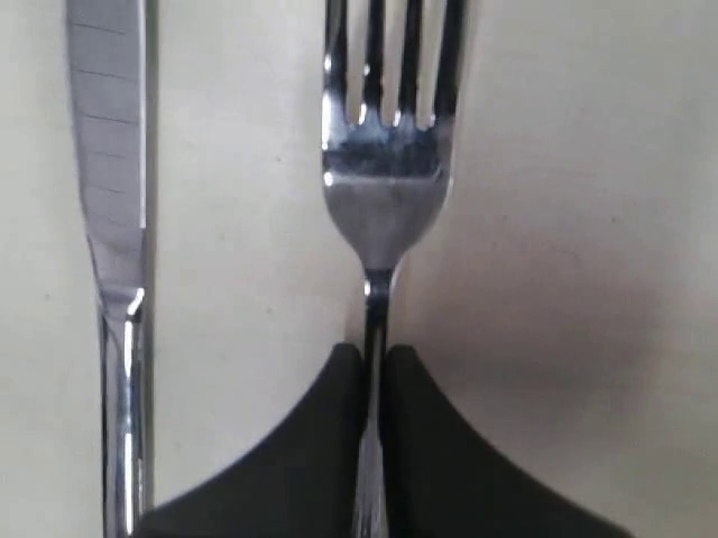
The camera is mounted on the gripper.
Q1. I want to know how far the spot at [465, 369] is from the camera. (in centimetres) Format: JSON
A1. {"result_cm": 12.9}

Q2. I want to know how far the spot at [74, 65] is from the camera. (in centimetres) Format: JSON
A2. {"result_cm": 12.0}

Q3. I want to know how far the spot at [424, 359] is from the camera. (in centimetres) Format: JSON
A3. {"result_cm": 12.9}

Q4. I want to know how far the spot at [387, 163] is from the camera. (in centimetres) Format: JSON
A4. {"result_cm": 11.1}

